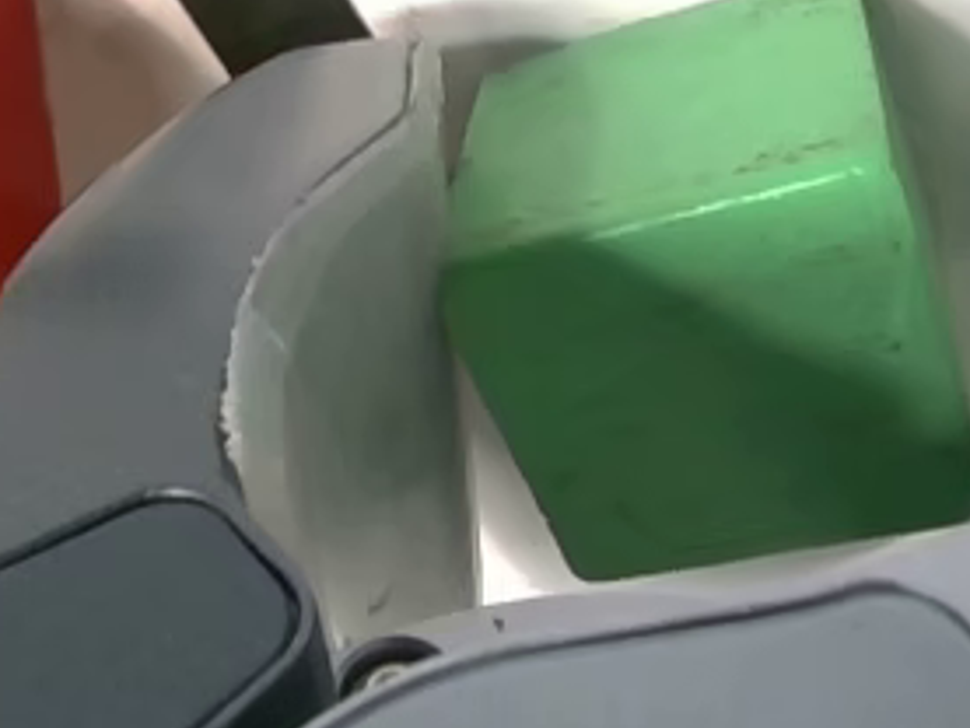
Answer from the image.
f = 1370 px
Do you know how wide the green cube at (716, 274) is? Answer: 3.9cm
What is the distance between the camera and the green cube at (716, 274)? Answer: 10.9cm
